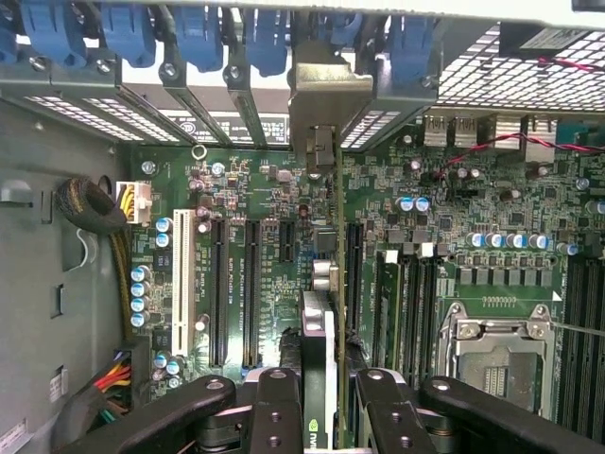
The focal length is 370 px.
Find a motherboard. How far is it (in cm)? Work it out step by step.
Position in the image: (463, 241)
Endpoints: (134, 249), (568, 273)
Apparent span = sqrt((568 - 134)^2 + (273 - 249)^2) = 435 px
Actual span: about 27.4 cm
Depth = focal length * actual span / apparent span = 370 * 27.4 / 435 = 23.3 cm
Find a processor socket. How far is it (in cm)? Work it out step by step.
Position in the image: (503, 357)
Endpoints: (438, 356), (553, 362)
Apparent span = sqrt((553 - 438)^2 + (362 - 356)^2) = 115 px
Actual span: about 7.7 cm
Depth = focal length * actual span / apparent span = 370 * 7.7 / 115 = 24.8 cm
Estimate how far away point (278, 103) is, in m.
0.14
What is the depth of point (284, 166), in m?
0.23
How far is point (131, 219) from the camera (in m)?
0.20
